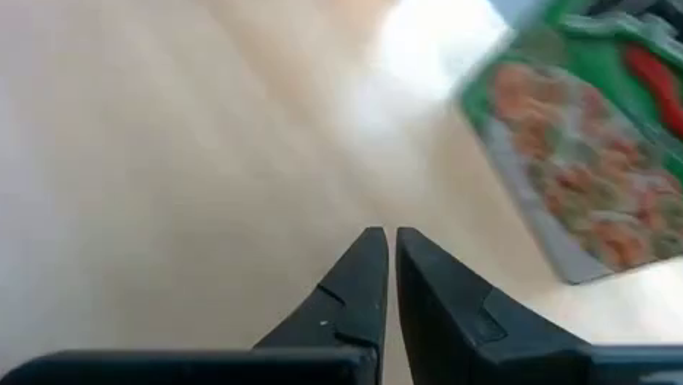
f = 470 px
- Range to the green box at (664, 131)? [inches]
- 4.1 in or so.
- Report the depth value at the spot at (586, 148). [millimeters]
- Approximately 123 mm.
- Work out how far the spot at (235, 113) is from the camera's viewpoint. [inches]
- Estimated at 5.0 in.
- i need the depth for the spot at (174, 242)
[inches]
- I'd say 4.3 in.
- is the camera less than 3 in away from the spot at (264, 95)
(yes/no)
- no
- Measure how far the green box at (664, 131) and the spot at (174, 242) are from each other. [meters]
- Roughly 0.115 m in a straight line.
